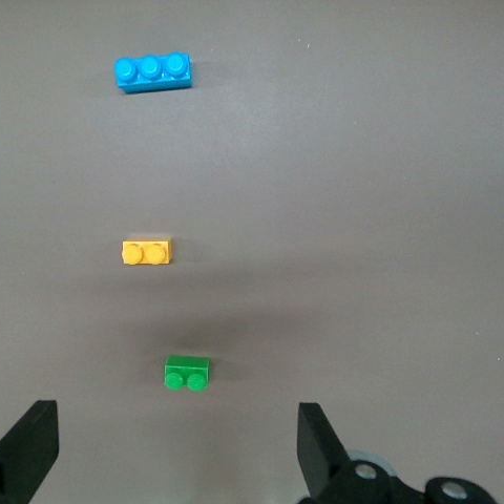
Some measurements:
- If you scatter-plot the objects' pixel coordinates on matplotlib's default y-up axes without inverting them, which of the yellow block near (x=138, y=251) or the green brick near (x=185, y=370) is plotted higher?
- The green brick
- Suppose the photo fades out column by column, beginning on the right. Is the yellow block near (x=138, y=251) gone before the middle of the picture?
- No
